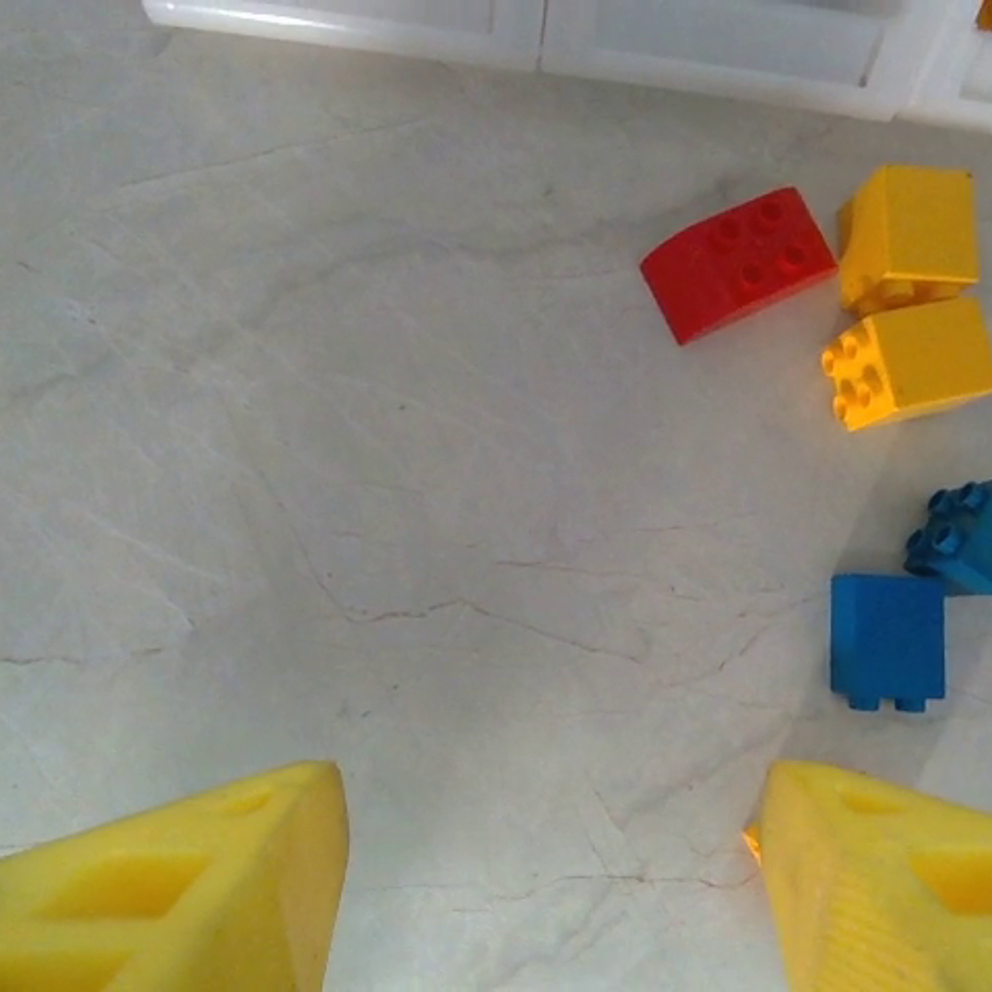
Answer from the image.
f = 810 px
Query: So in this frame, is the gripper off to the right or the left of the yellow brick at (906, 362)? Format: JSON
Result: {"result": "left"}
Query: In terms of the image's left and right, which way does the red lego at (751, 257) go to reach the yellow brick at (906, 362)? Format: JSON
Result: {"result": "right"}
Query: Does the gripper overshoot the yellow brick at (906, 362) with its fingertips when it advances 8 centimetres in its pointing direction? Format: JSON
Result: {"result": false}
